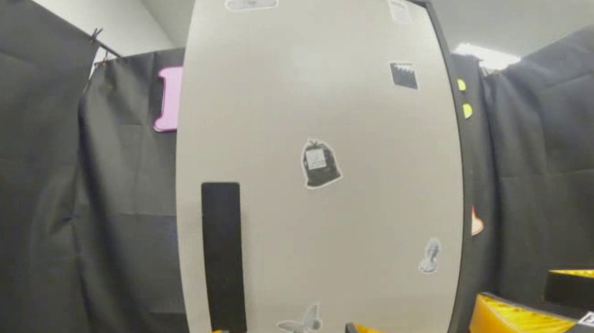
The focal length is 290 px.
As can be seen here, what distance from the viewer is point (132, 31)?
1.838 meters

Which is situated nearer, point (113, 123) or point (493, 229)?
point (493, 229)

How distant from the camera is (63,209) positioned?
762 millimetres

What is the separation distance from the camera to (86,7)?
1242 millimetres

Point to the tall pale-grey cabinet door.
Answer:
(324, 211)

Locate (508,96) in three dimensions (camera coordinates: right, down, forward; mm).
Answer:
(973, -372, 1024)

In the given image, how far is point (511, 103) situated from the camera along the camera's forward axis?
39.56 inches

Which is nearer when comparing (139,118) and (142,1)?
(139,118)

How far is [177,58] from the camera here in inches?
43.27

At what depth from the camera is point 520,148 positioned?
90.5 cm

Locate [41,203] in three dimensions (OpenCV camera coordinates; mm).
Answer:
(-848, 130, 671)

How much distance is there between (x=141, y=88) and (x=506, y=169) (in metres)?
1.488

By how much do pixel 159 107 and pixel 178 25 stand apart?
211.6 centimetres

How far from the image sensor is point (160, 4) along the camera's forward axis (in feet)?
6.817

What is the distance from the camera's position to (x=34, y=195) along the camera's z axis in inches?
25.58

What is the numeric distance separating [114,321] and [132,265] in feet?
0.926

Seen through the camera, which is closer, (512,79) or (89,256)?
(89,256)

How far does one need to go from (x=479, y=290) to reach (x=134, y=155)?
1317 mm
